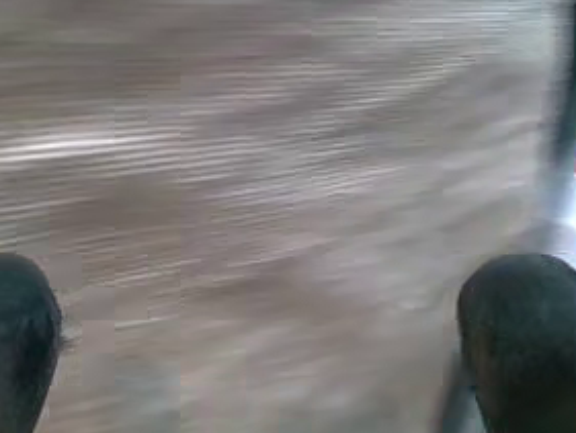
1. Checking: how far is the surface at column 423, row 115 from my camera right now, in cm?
25.1 centimetres
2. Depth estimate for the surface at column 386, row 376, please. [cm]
30.5 centimetres
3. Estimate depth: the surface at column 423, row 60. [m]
0.240 metres
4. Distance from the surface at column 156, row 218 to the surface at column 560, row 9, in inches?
7.2 inches
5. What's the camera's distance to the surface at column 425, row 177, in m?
0.267 metres
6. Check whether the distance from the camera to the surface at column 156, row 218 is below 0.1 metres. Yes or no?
no
